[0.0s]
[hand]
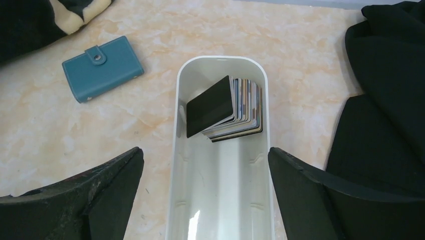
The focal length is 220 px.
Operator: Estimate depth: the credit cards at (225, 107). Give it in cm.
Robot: Roughly 25 cm.
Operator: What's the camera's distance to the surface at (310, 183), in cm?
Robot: 9 cm or so.
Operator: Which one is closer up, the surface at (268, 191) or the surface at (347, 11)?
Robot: The surface at (268, 191) is closer to the camera.
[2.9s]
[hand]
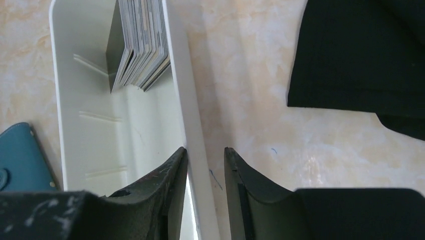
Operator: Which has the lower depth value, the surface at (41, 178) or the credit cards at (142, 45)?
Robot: The credit cards at (142, 45) sit closer.
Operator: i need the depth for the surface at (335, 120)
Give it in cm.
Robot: It's about 21 cm away.
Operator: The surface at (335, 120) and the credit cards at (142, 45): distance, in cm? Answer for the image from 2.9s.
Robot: Looks like 19 cm.
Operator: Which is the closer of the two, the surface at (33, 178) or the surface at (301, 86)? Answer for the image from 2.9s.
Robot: It's the surface at (301, 86).
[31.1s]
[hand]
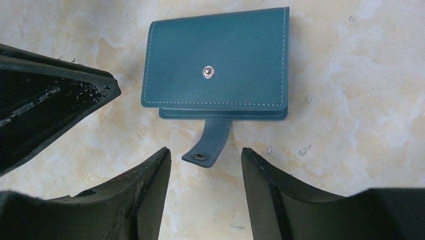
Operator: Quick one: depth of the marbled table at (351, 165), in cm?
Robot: The depth is 15 cm.
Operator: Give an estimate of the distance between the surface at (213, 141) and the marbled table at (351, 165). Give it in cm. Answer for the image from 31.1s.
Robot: 10 cm
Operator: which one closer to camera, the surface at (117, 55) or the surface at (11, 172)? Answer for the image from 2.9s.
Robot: That's the surface at (117, 55).
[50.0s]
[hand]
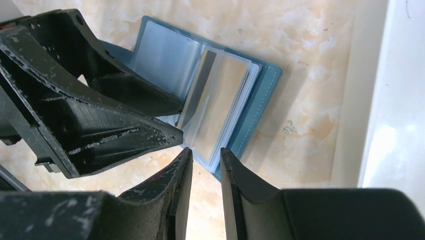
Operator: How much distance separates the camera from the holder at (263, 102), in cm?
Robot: That's 18 cm.
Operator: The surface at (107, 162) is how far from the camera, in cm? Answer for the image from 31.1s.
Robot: Roughly 21 cm.
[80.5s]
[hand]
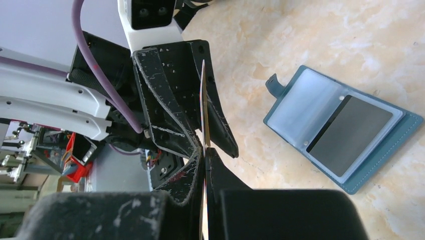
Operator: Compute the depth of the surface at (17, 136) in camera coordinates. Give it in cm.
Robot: Estimated at 237 cm.
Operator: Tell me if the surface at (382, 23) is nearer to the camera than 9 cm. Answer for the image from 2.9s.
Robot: no
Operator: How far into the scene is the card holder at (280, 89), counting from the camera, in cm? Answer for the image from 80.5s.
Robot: Roughly 33 cm.
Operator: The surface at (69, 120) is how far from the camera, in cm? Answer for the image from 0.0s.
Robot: Depth: 32 cm.
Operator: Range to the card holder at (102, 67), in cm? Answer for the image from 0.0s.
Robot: Its depth is about 32 cm.
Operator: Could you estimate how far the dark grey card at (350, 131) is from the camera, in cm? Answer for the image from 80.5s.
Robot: About 24 cm.
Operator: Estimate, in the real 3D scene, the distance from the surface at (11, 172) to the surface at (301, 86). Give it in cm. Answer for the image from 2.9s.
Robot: Roughly 34 cm in a straight line.
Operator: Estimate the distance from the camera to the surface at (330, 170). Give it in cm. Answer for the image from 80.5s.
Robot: Depth: 25 cm.
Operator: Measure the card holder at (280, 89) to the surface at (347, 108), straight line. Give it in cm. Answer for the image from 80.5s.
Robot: Close to 10 cm.
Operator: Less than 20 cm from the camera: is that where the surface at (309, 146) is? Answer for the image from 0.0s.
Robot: no
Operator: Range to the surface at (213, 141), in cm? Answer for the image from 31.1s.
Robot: 17 cm.
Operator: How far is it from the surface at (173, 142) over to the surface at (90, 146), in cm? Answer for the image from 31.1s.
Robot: Estimated: 9 cm.
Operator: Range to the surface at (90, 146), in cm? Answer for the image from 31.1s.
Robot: About 21 cm.
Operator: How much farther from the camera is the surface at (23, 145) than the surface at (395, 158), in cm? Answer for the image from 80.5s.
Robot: 216 cm.
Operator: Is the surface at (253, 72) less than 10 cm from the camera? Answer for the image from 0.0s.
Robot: no
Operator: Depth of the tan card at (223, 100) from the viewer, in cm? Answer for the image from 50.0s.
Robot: Estimated at 19 cm.
